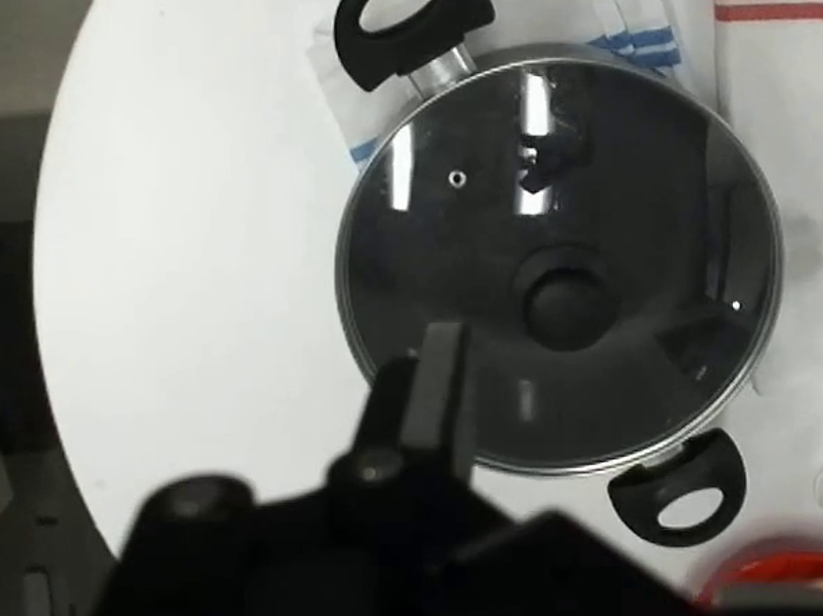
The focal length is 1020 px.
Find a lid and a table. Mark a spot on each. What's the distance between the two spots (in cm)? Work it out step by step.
Lid: pixel (570, 190), depth ≈ 54.0 cm
Table: pixel (197, 202), depth ≈ 65.6 cm
Gap across the image ≈ 23.9 cm
Depth gap = 65.6 - 54.0 = 11.6 cm
Straight-line distance = √(gap across the image² + depth gap²) = √(23.9² + 11.6²) = 26.6 cm
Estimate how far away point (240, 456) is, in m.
0.718
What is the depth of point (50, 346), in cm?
68.5
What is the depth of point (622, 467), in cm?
66.3
